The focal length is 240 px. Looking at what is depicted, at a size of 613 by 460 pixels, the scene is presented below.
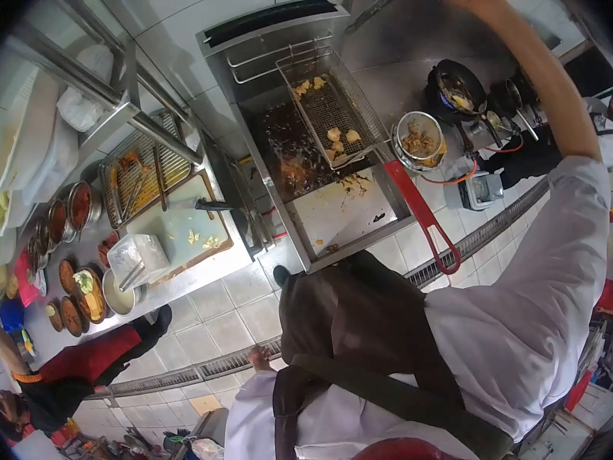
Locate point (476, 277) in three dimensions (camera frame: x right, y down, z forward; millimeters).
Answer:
(1434, 386, 1584)

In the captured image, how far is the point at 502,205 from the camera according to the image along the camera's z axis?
1599 millimetres

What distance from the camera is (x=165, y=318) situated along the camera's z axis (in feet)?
5.008

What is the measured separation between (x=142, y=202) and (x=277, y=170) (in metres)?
0.501

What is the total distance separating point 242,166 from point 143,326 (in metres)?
1.500

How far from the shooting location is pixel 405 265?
1515 mm

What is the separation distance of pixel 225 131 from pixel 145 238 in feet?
2.308

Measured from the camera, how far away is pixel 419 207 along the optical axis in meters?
0.379

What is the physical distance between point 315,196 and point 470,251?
5.314 feet

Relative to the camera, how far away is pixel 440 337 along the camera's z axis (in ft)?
0.606

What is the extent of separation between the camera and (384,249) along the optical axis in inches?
60.35

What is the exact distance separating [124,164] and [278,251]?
3.635 ft

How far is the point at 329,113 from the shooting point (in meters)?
0.650

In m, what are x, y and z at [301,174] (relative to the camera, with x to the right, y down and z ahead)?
(-0.018, -0.194, 0.809)

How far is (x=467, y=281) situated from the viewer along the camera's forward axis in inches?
63.03

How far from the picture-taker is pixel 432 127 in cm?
80.7

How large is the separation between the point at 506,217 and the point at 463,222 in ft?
2.150

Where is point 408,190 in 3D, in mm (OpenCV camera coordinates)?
(183, -73, 393)
